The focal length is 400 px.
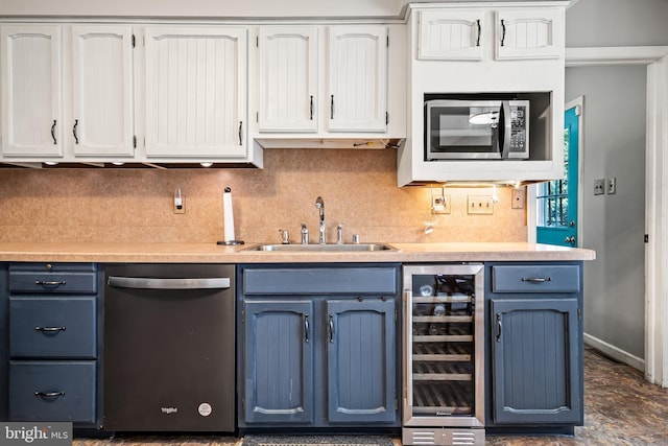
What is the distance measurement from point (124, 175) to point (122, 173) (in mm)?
19

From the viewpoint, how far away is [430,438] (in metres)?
1.88

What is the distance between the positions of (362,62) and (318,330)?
4.67ft

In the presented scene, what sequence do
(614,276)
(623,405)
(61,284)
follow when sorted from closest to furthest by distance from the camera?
(61,284) → (623,405) → (614,276)

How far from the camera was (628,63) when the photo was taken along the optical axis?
2531 mm

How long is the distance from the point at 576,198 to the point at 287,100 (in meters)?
2.85

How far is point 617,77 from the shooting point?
124 inches

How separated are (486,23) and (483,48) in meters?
0.13

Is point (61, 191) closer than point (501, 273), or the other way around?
point (501, 273)

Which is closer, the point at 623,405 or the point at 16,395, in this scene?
the point at 16,395

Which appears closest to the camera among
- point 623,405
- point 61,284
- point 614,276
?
point 61,284

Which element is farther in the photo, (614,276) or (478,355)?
(614,276)

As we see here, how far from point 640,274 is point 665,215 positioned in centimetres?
62

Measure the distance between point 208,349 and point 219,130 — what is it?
113 cm

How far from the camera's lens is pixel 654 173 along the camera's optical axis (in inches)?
99.7

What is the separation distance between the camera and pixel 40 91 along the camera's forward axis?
216cm

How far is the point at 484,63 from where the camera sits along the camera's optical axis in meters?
2.09

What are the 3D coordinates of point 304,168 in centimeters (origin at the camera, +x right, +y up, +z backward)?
(-19, 34, -252)

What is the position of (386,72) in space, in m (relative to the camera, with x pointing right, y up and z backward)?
(0.29, 0.81, -2.17)

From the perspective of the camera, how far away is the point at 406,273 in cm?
186

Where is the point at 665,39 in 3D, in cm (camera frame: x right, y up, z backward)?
(206, 114, -248)

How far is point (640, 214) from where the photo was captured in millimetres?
2898

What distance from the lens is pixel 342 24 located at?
2.16m
